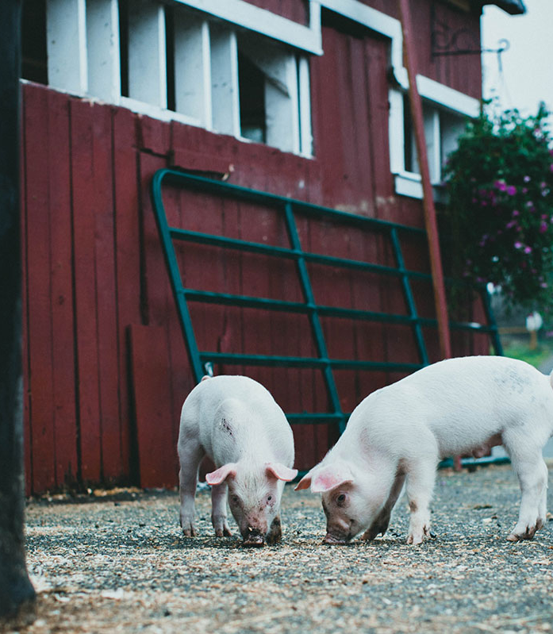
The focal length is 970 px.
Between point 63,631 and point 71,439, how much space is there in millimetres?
3849

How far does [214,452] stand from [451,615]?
1817 mm

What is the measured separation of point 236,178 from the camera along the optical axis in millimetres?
7530

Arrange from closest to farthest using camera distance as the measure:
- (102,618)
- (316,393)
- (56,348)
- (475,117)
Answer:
(102,618)
(56,348)
(316,393)
(475,117)

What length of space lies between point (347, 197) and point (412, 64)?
1.45 meters

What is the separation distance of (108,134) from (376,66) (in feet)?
12.1

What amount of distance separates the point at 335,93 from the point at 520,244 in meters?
2.32

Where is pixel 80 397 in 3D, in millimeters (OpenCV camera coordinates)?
(-1260, 521, 6239)

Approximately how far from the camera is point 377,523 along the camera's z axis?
14.0ft

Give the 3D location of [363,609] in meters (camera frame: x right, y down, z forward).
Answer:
(0.24, 0.80, 2.62)

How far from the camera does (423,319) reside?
906cm

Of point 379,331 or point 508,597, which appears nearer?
point 508,597

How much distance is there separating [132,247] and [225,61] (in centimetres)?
191

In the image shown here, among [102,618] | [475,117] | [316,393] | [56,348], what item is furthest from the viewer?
[475,117]

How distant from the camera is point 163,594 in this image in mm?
2848

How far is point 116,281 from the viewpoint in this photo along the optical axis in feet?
21.6

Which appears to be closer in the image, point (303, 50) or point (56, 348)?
point (56, 348)

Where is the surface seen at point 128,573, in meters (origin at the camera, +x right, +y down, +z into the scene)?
(-0.50, 0.86, 3.25)

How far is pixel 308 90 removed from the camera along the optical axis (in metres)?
8.46

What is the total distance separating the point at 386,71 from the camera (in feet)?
31.2

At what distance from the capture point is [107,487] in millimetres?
6314

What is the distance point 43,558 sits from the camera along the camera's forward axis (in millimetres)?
3604

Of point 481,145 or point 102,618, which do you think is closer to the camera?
point 102,618
